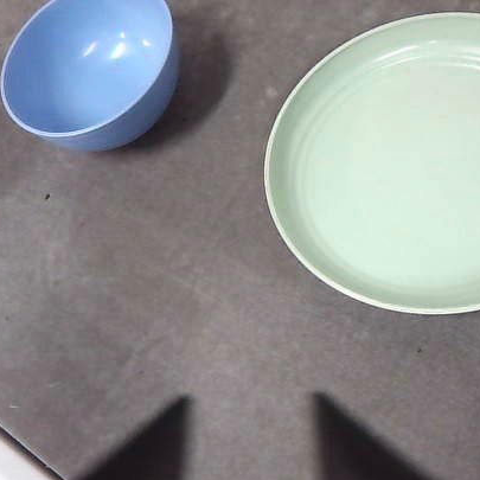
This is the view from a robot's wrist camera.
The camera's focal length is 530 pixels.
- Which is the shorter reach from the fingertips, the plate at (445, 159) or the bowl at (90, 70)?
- Should be the plate.
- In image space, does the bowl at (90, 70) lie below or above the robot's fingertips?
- The bowl at (90, 70) appears above the robot's fingertips in the camera image.
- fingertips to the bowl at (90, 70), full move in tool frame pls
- Shift 12.7 cm to the left, 7.5 cm up and 36.1 cm forward.
